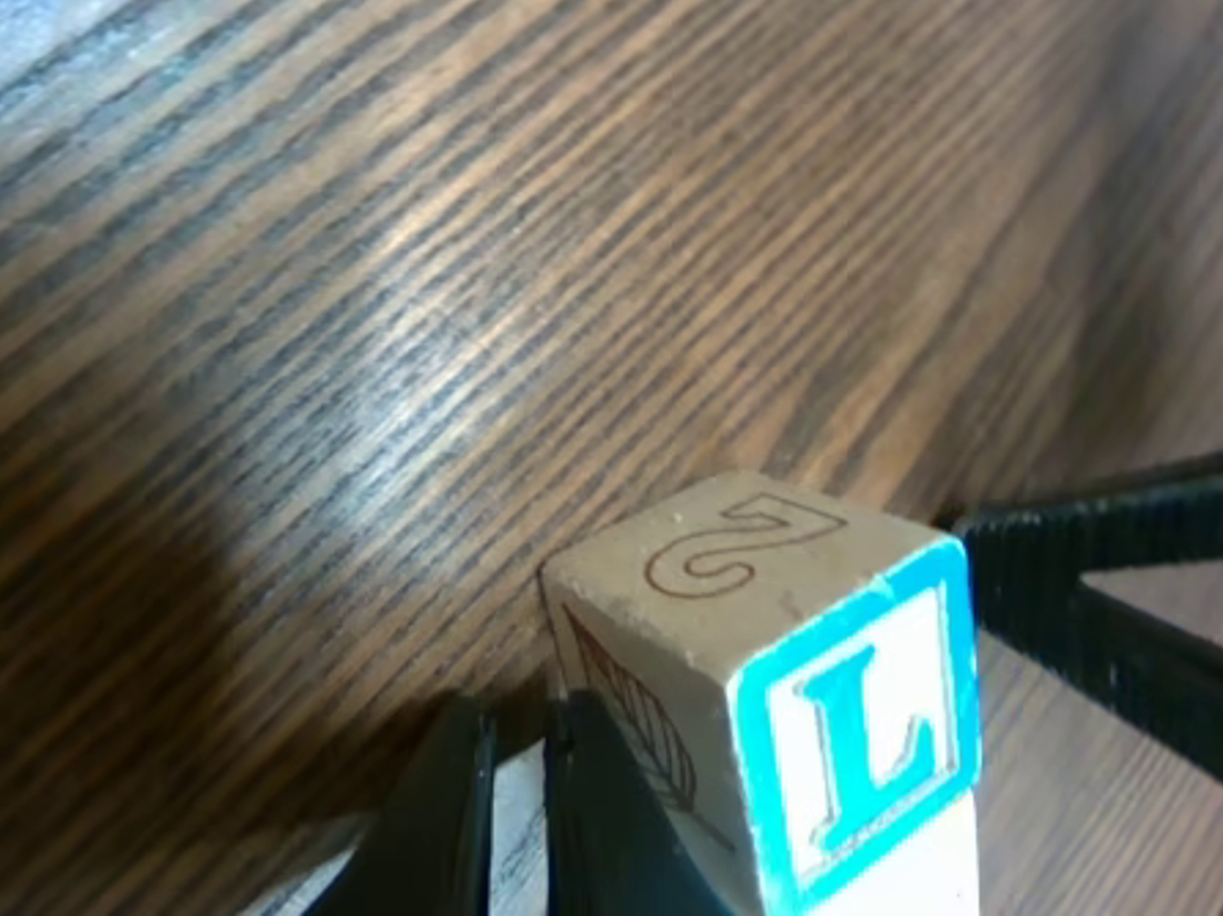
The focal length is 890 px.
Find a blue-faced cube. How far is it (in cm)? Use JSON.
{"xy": [760, 610], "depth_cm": 8.0}
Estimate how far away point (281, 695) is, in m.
0.086
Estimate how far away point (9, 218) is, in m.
0.068
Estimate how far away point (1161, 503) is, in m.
0.108
